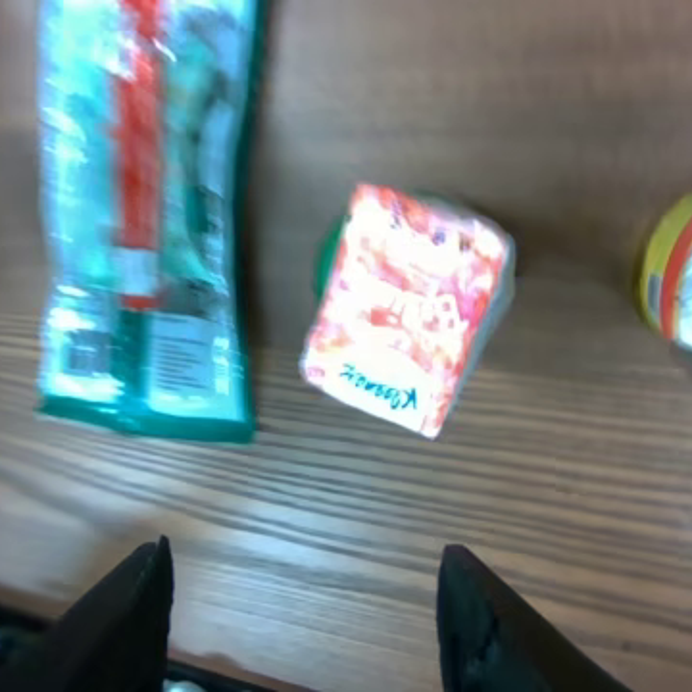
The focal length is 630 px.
Would turning the camera left reduce the error in centring the package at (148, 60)?
yes
Relative to the package, is a leftward gripper move in the camera view a move away from or toward it?
toward
